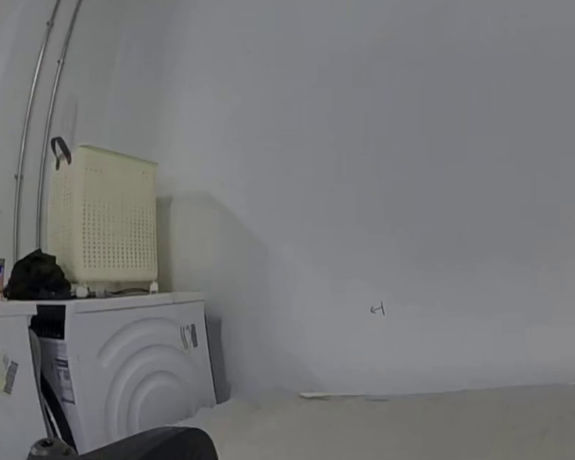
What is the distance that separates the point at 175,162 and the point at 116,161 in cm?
36.0

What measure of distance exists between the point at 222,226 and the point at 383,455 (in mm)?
1087

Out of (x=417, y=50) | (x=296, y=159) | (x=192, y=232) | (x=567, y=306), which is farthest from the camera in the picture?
(x=192, y=232)

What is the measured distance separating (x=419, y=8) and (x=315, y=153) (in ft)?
2.082

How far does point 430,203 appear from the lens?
1.189 metres

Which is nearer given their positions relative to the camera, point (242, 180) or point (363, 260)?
point (363, 260)

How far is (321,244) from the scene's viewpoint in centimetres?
137.1

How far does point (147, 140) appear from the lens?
1.913m

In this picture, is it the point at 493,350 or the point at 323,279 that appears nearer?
the point at 493,350

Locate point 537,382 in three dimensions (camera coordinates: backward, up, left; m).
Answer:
(-0.965, -0.449, -0.678)

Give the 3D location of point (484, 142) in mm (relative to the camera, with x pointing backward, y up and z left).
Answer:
(-1117, 270, -575)

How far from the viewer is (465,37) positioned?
3.864 feet

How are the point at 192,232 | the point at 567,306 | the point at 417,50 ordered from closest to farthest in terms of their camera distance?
the point at 567,306 < the point at 417,50 < the point at 192,232

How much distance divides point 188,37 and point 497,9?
1.405 meters

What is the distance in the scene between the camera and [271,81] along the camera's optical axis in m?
1.561

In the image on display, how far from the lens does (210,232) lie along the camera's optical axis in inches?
64.31

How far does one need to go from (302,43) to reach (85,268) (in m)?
1.105

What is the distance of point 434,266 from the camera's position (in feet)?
3.816

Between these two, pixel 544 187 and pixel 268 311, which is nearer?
pixel 544 187

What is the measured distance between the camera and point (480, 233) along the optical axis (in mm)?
1099

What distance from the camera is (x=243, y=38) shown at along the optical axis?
5.504 feet

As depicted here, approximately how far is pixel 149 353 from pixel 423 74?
121.3cm

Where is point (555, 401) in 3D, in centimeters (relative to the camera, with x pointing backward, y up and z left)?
(-75.5, -41.4, -58.5)
